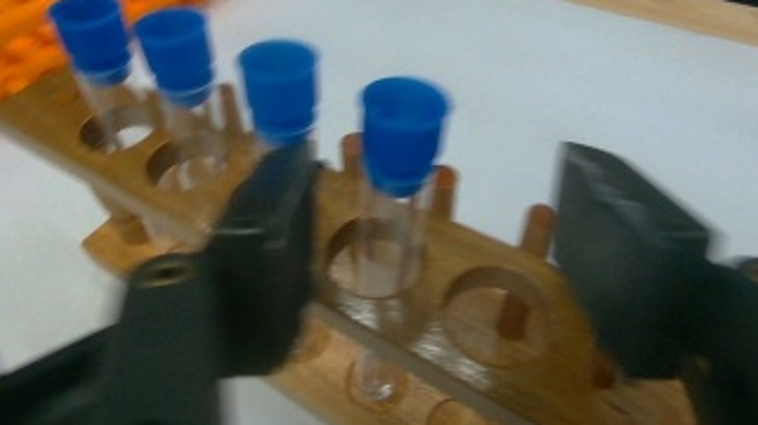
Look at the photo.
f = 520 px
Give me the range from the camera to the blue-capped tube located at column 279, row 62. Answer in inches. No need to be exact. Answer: 4 in
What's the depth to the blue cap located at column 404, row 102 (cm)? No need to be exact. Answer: 8 cm
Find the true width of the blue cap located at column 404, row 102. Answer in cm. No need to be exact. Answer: 1 cm
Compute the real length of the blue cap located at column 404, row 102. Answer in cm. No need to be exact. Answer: 2 cm
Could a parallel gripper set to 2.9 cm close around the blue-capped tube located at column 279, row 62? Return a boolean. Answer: true
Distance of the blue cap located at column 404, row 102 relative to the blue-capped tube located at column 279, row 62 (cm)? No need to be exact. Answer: 4 cm
